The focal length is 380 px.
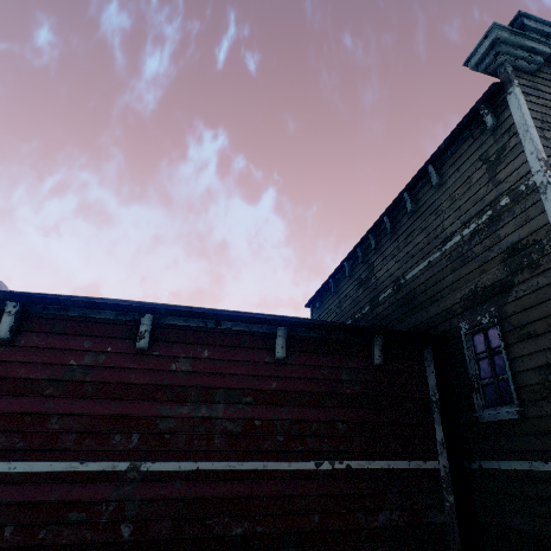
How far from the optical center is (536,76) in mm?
6615

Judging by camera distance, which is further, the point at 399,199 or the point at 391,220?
the point at 391,220

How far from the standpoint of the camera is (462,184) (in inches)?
289

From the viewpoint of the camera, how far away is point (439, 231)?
797cm

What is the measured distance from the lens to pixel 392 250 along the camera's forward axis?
9994mm

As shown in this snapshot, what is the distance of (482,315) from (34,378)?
6958mm

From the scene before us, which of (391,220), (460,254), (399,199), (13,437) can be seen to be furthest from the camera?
(391,220)

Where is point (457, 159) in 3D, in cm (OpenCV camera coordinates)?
(387, -246, 758)

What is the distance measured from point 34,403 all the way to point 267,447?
320 centimetres

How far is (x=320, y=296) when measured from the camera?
15.7m

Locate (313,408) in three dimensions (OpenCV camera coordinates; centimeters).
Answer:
(63, 212, 619)

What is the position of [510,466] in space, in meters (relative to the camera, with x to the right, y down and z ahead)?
(3.53, 2.86, 5.55)

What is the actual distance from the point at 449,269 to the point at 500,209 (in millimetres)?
1655

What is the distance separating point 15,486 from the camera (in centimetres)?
510

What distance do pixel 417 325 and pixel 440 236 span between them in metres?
2.07

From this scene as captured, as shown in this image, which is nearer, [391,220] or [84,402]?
[84,402]

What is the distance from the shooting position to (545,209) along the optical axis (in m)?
5.30

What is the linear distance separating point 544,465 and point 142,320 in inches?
239

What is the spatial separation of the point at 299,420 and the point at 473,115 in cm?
650

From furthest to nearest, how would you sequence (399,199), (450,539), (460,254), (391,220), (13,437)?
(391,220) > (399,199) > (460,254) > (450,539) > (13,437)

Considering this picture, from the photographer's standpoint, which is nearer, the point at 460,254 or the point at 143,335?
the point at 143,335

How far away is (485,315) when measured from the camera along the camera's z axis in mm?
6321

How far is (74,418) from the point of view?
5495 millimetres
